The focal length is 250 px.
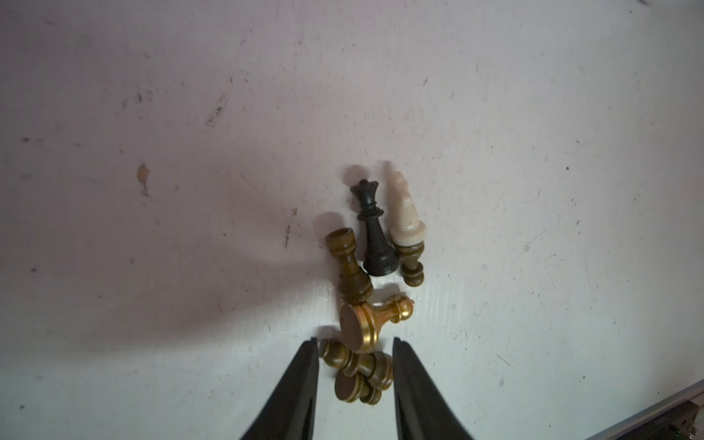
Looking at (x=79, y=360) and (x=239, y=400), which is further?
(x=239, y=400)

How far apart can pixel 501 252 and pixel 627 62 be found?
0.518 ft

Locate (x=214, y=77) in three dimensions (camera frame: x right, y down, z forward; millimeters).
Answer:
(-52, -48, 92)

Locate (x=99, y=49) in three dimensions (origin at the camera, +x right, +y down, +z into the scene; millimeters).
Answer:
(-83, -51, 80)

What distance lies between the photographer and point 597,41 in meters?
0.159

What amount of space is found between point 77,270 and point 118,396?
0.170 ft

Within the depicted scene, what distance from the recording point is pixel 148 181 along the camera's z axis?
90 mm

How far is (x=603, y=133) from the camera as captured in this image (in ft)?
0.583

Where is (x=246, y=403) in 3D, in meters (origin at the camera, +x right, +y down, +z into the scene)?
(-0.052, 0.086, 0.120)

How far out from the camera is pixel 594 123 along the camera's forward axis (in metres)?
0.172

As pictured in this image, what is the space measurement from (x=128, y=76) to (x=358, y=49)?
8.5 cm

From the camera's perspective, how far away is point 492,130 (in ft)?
0.463

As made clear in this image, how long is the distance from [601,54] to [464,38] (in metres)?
0.116

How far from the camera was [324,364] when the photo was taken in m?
0.131

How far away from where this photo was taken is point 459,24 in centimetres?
12.2

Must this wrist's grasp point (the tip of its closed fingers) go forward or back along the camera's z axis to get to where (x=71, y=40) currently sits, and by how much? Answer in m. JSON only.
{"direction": "back", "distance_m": 0.018}

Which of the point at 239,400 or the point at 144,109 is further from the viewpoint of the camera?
the point at 239,400

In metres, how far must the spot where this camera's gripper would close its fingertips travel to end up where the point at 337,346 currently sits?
0.032

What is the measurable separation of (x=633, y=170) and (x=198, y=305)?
0.316 m

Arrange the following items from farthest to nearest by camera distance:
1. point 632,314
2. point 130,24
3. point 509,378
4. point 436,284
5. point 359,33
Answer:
point 632,314
point 509,378
point 436,284
point 359,33
point 130,24

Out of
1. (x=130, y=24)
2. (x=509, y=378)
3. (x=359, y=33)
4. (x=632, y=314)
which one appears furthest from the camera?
(x=632, y=314)

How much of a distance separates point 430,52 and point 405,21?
0.058 ft

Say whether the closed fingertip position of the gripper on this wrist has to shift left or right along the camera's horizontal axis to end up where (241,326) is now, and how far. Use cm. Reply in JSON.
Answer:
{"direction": "left", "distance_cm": 5.1}

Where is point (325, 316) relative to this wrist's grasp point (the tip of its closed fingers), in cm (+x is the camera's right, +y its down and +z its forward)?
(-1.4, -0.2, 3.1)

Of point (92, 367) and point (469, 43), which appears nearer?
point (92, 367)

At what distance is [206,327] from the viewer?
0.107 metres

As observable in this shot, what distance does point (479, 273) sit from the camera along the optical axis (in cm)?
15.9
